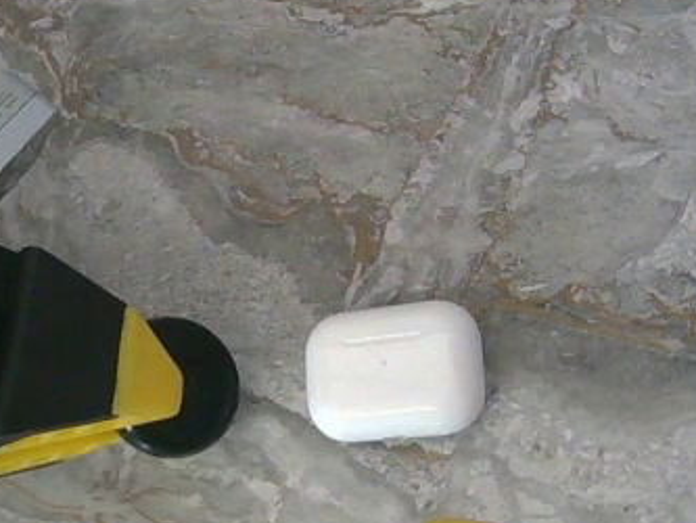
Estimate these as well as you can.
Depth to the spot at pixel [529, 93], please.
That's 0.319m.
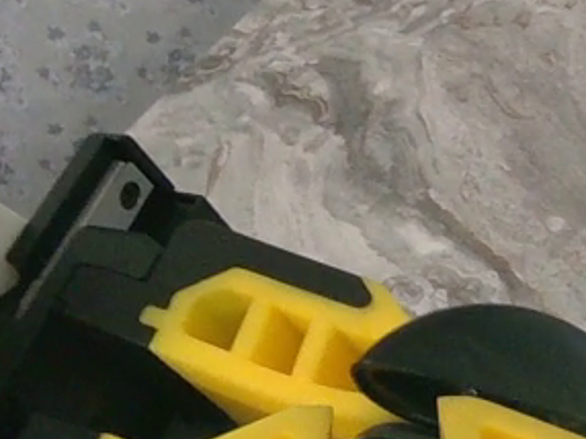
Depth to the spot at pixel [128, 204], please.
That's 0.179m.
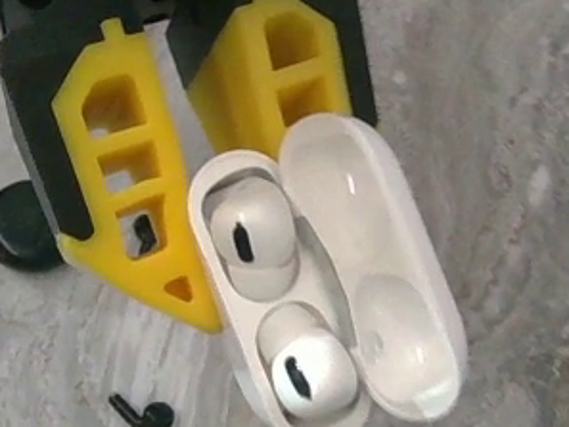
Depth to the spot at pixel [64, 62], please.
That's 0.128m.
